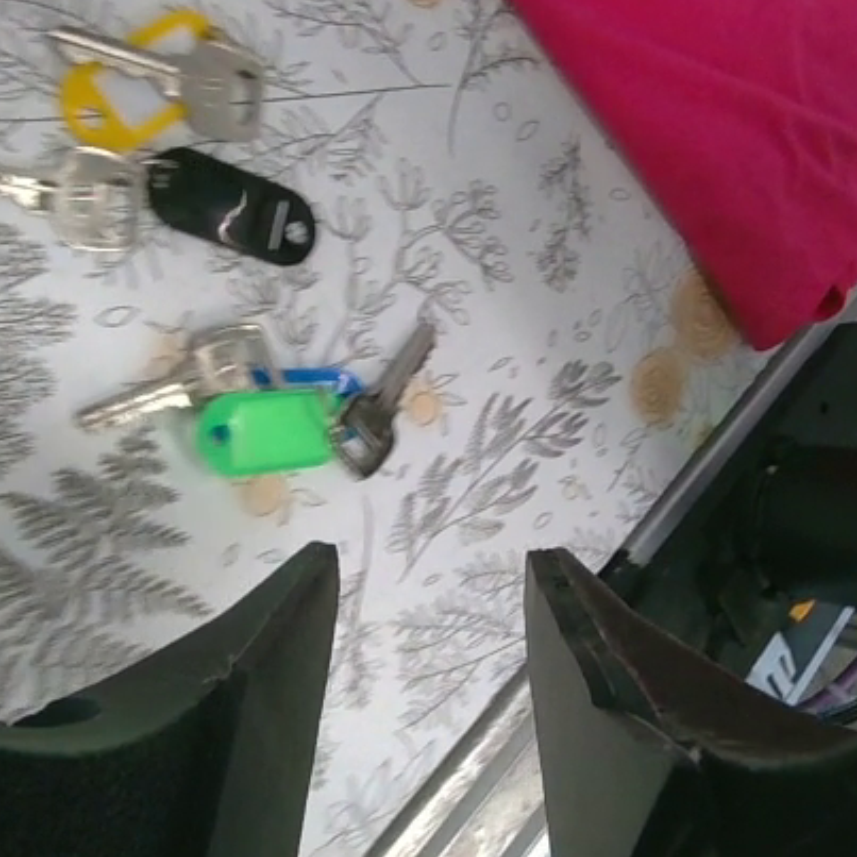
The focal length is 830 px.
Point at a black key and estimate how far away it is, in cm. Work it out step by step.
Position in the image: (203, 196)
Opposite edges: (146, 174), (314, 241)
Size in pixels = √((314 − 146)² + (241 − 174)²) = 181 px
Real size ≈ 4.7 cm
Distance from the camera = focal length × real size ÷ size in pixels = 830 × 4.7 ÷ 181 = 21.6 cm
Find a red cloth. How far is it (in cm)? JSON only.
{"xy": [755, 71], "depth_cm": 31.3}
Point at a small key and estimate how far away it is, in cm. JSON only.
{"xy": [364, 432], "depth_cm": 24.5}
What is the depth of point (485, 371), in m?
0.272
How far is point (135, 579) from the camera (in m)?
0.215
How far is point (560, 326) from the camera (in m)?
0.289
